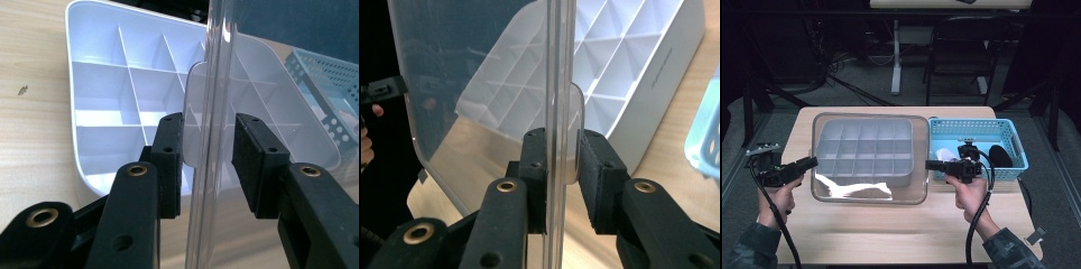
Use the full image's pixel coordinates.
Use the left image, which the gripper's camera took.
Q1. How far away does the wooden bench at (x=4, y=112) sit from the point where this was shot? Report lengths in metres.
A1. 0.250 m

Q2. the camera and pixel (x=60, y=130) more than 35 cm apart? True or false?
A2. false

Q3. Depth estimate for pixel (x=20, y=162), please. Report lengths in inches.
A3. 9.1 in

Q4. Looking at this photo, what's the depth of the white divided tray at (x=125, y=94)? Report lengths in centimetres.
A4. 28.4 cm

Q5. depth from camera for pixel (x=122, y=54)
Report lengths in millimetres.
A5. 292 mm

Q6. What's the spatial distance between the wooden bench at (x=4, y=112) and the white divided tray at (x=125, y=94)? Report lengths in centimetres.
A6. 11.8 cm

